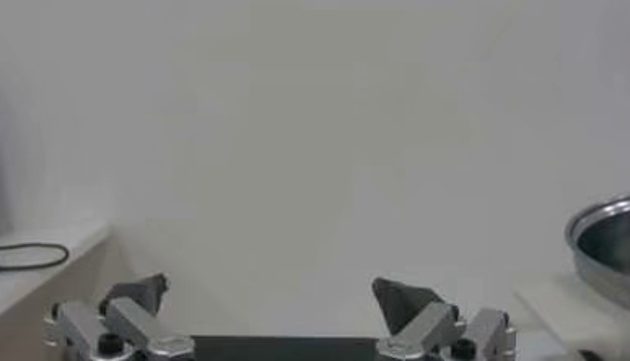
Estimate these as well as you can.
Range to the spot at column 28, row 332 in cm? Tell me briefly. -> I'd estimate 75.9 centimetres.
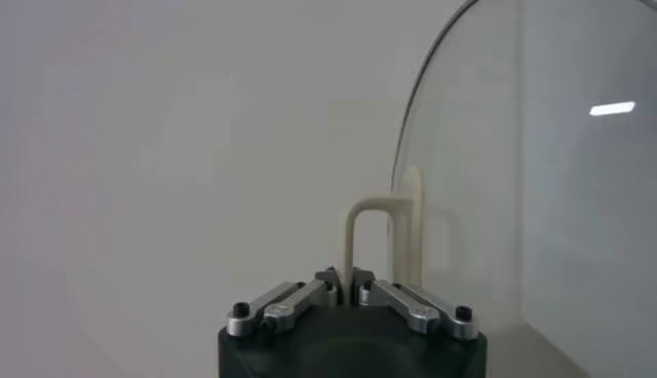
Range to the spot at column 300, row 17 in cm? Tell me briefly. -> I'd estimate 57.0 centimetres.
